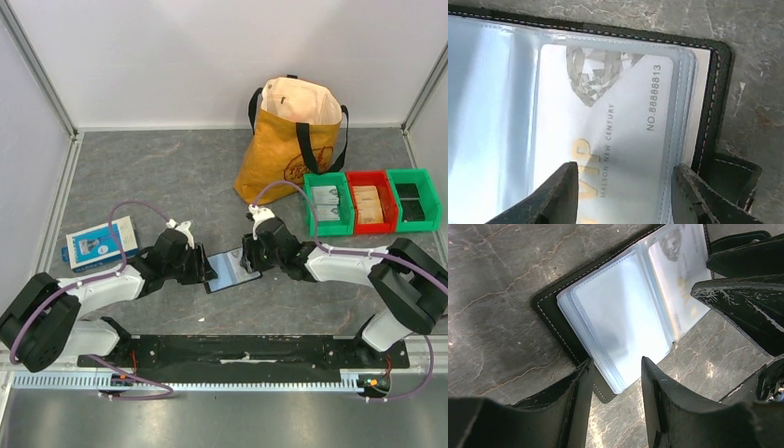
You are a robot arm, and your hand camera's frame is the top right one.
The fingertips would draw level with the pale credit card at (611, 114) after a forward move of 2 centimetres.
